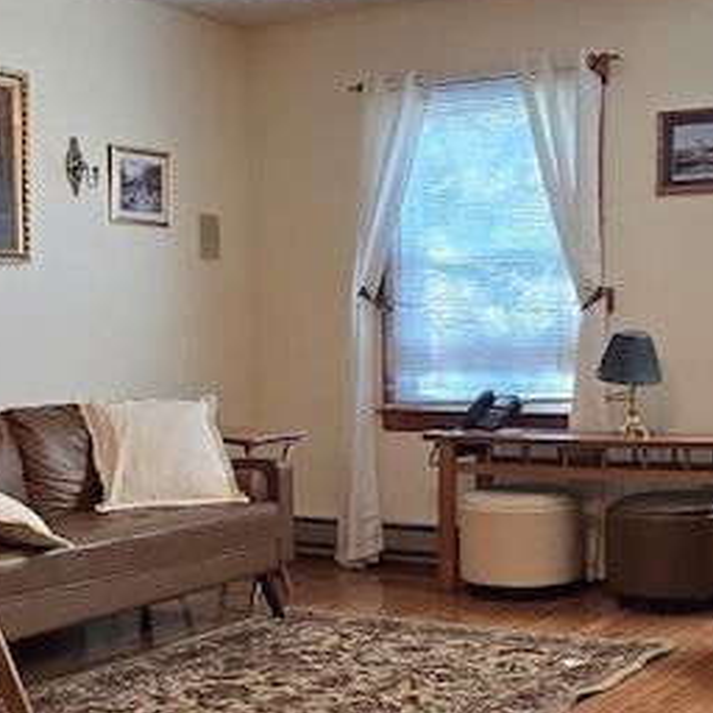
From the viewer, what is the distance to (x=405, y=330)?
21.6 feet

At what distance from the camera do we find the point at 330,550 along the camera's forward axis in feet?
22.3

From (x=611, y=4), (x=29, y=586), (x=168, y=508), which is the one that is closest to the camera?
(x=29, y=586)

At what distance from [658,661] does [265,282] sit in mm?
2974

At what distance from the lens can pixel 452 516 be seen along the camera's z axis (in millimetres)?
6027

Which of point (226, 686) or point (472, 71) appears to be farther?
point (472, 71)

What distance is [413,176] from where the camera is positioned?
258 inches

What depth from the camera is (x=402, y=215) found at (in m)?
6.58

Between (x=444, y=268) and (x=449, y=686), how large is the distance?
254cm

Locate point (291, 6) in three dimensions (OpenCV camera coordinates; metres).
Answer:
(-0.28, -1.47, 6.60)

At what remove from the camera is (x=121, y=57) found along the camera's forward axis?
20.5 feet

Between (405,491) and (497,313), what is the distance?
88 cm

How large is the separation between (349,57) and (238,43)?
56 centimetres

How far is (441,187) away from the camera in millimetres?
6498

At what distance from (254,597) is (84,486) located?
0.79 metres

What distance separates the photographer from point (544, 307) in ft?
20.6

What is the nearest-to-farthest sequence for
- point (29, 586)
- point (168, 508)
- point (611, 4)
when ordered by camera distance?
point (29, 586)
point (168, 508)
point (611, 4)

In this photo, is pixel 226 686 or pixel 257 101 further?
pixel 257 101

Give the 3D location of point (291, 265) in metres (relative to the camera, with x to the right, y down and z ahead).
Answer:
(-0.30, -0.40, 6.92)

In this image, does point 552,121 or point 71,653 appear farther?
point 552,121

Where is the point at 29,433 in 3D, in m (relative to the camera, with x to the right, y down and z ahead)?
(-1.14, 0.27, 5.24)

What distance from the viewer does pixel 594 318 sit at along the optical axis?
6103 mm

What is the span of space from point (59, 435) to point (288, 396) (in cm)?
179
